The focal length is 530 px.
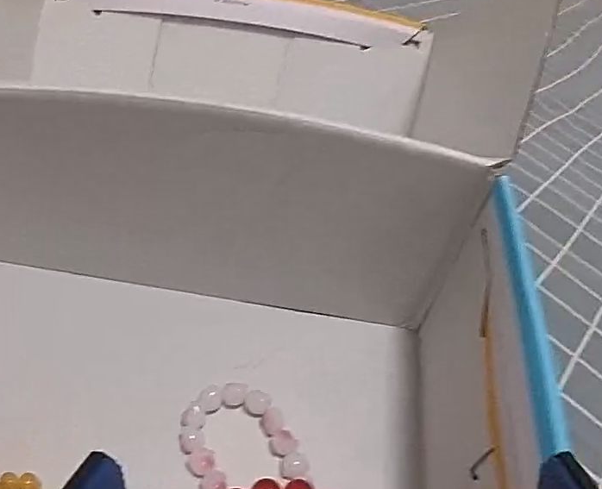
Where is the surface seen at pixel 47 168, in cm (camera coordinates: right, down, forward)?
(-12.4, -4.0, 23.9)

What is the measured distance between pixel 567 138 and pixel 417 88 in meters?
0.234

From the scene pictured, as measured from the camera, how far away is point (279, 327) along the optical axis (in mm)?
288

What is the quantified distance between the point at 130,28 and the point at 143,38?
0.016 metres

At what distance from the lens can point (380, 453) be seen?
243mm

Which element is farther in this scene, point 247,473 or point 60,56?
point 60,56

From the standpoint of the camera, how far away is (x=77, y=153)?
23.3 centimetres

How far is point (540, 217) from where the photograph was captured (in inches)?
16.32

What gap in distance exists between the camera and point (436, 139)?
34.9 centimetres

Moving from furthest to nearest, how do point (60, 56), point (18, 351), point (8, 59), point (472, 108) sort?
point (60, 56)
point (8, 59)
point (472, 108)
point (18, 351)

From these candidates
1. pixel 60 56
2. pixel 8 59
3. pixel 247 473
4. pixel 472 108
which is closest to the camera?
pixel 247 473

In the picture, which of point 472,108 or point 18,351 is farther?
point 472,108

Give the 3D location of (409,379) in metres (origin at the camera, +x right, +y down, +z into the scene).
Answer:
(0.058, 0.072, 0.276)

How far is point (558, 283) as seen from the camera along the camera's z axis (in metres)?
0.356

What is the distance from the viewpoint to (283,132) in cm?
21.9

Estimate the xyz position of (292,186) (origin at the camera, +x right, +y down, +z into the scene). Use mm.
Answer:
(-4, -26, 238)

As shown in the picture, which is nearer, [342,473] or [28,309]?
[342,473]

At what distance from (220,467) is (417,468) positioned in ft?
0.315

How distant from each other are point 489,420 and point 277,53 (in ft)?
1.146

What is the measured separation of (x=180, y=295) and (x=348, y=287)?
0.094 m

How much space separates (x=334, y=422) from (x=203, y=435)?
0.212 ft

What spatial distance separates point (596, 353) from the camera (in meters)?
0.313

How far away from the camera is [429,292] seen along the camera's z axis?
0.276 m
